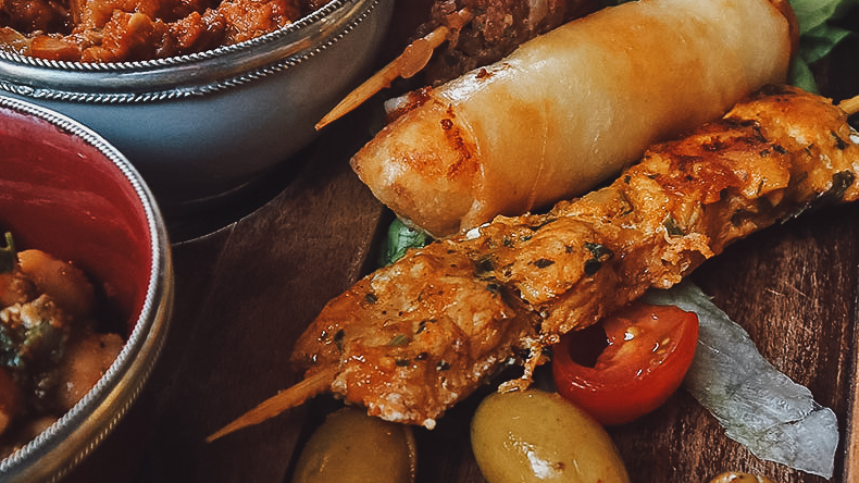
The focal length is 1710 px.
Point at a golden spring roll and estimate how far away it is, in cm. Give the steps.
Location: (580, 99)
Edges: (376, 193), (787, 9)
Size in the image = sqrt((787 - 376)^2 + (193 - 9)^2) = 450 px
Actual size: about 9.5 cm
Depth = focal length * actual size / size in the image = 1710 * 9.5 / 450 = 36.1 cm
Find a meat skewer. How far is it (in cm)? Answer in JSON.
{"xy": [582, 256], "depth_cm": 33.5}
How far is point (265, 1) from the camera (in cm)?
33.6
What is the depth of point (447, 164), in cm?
34.0
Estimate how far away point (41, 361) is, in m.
0.280
